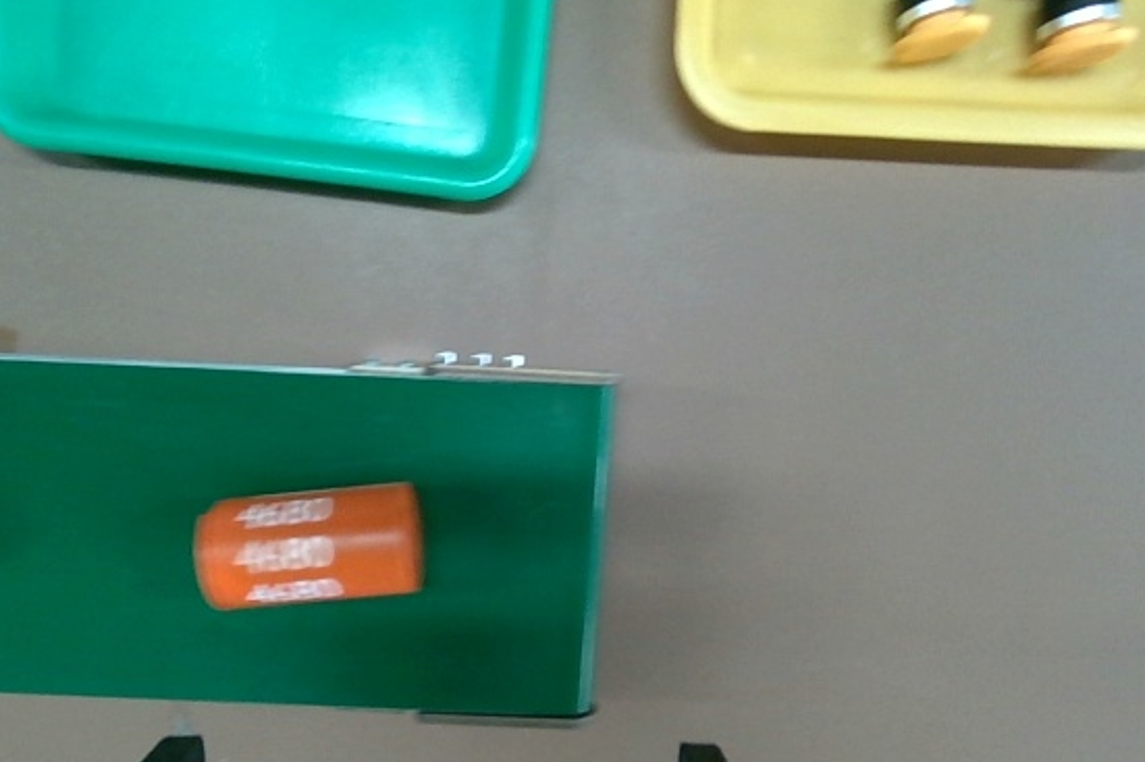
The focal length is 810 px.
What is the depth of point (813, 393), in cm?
40.6
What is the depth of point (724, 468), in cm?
41.3
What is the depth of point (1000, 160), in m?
0.387
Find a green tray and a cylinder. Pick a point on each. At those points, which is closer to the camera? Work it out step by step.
Green tray: at (69, 476), depth ≈ 34.1 cm
Cylinder: at (337, 540), depth ≈ 30.5 cm
Comparison: 30.5 < 34.1
Answer: cylinder
